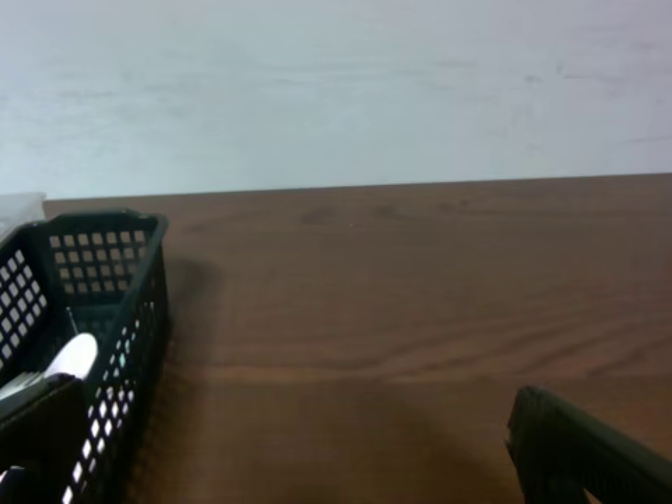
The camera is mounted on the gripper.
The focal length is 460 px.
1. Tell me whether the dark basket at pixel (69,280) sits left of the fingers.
yes
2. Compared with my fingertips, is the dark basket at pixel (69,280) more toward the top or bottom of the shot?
top
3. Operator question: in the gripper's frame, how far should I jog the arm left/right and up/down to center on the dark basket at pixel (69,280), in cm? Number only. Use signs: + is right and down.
(-19.8, 11.7)
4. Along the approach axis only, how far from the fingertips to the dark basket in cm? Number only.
27.5
